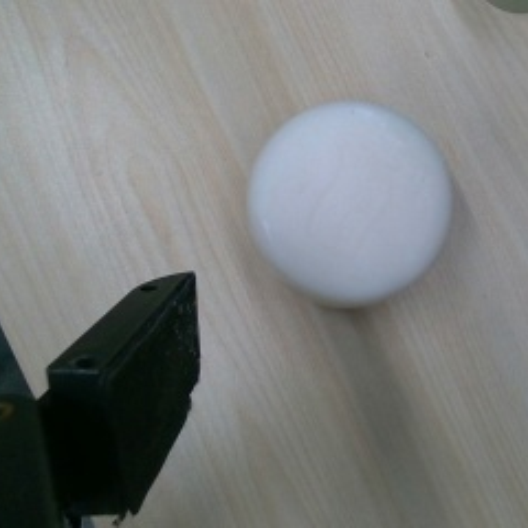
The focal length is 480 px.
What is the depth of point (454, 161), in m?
0.184
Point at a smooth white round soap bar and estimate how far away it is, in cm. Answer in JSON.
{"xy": [348, 201], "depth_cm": 14.7}
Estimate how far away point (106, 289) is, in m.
0.180
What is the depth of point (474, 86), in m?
0.184
